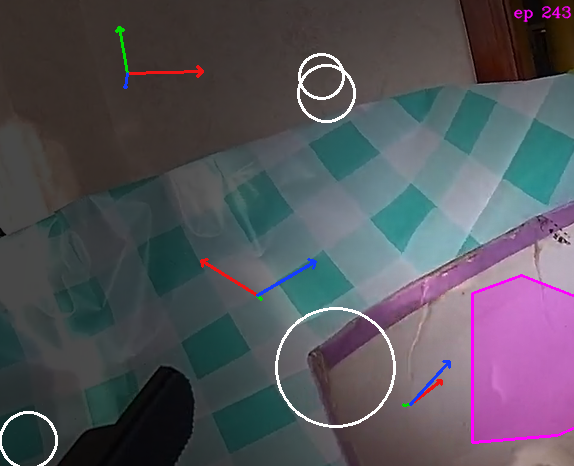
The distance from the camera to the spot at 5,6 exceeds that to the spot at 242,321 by 14.6 in.
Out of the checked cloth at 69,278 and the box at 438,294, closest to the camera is the box.
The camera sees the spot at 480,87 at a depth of 18.8 in.
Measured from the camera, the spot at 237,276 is 21.3 in away.
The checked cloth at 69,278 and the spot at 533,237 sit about 17.7 in from each other.
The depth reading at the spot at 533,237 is 11.1 in.
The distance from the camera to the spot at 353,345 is 9.6 in.
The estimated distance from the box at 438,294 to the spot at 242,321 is 10.8 in.
